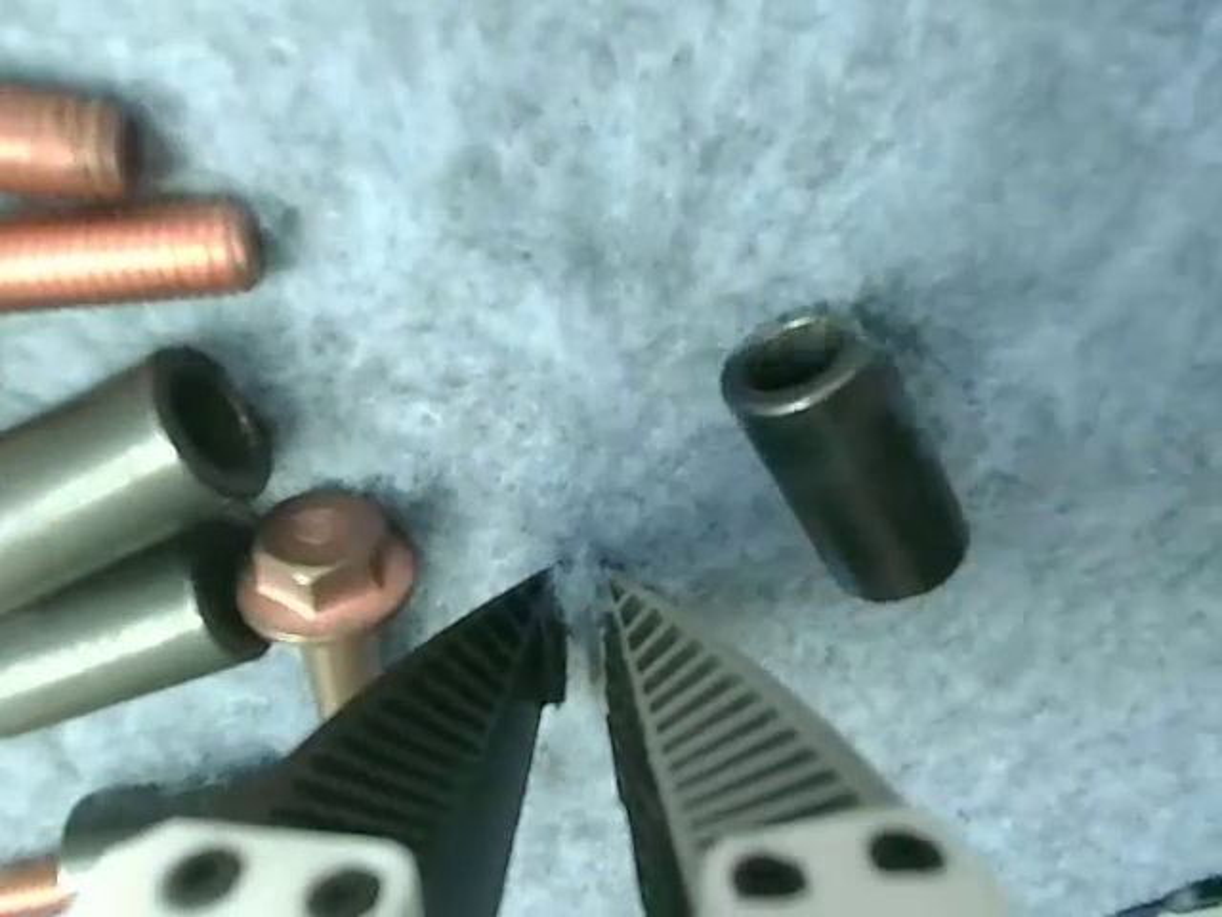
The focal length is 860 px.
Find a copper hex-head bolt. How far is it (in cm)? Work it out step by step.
Position in the image: (329, 574)
Endpoints: (268, 638), (397, 534)
Span in the image = sqrt((397 - 268)^2 + (638 - 534)^2) = 166 px
Real span ≈ 1.8 cm
Distance = focal length * real span / span in the image = 860 * 1.8 / 166 = 9.3 cm
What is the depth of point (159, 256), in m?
0.081
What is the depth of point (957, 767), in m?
0.152
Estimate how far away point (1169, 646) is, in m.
0.137
